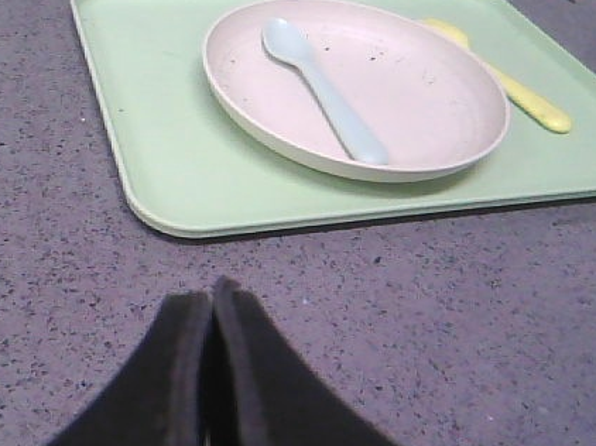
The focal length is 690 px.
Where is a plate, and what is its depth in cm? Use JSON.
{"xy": [425, 95], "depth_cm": 48.5}
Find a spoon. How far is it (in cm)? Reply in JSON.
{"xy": [287, 45], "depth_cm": 49.4}
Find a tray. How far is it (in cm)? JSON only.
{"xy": [197, 177], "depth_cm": 39.0}
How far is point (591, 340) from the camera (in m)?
0.342
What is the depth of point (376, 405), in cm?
29.6
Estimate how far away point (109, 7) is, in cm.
52.2
